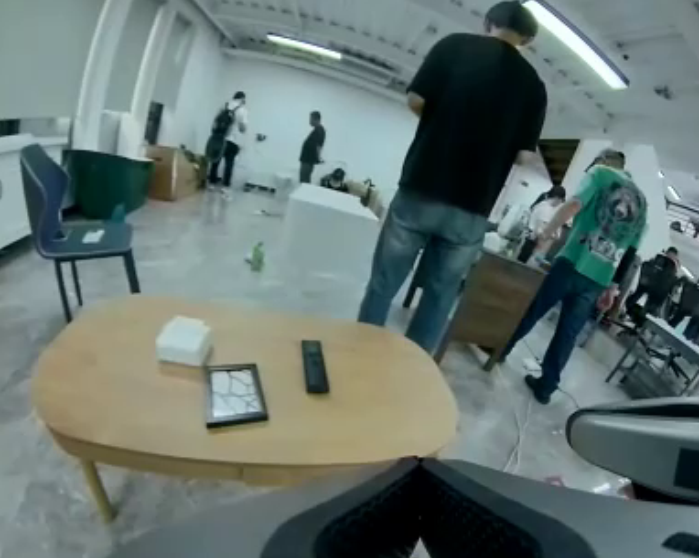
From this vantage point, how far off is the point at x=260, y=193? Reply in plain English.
The distance from the camera to the point at x=260, y=193 is 5.265 metres.
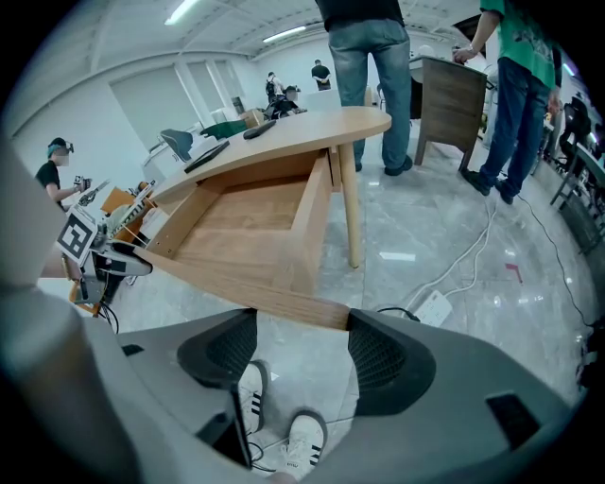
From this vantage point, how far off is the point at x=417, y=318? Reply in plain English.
The distance from the camera to the point at x=417, y=318 is 0.316 metres.
